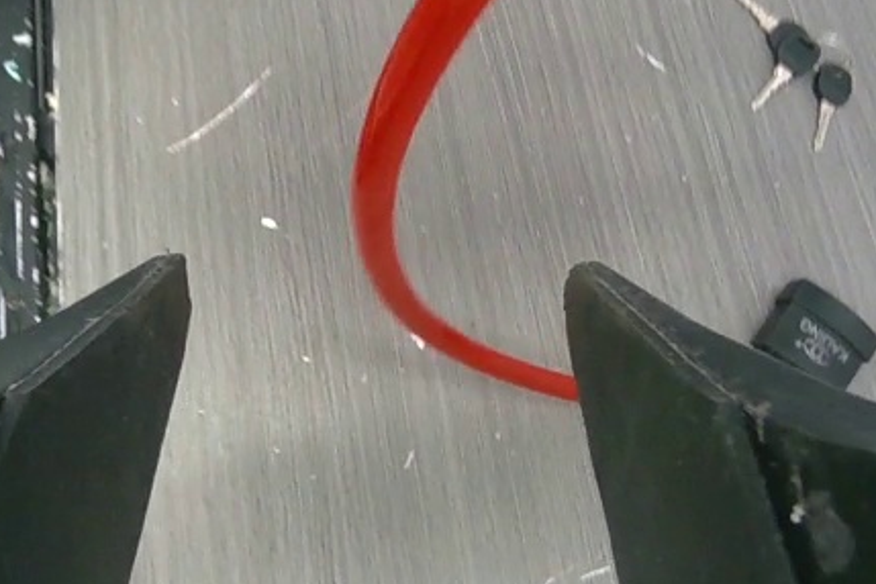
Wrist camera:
Measured only along the gripper's pointing direction, how far away from the fingertips is the small black padlock at (813, 333)?
A: 0.141 m B: 0.240 m

A: 0.141 m

Sideways distance, fingertips to the small black padlock at (813, 333)?
A: 0.243 m to the left B: 0.243 m to the right

B: 0.243 m to the right

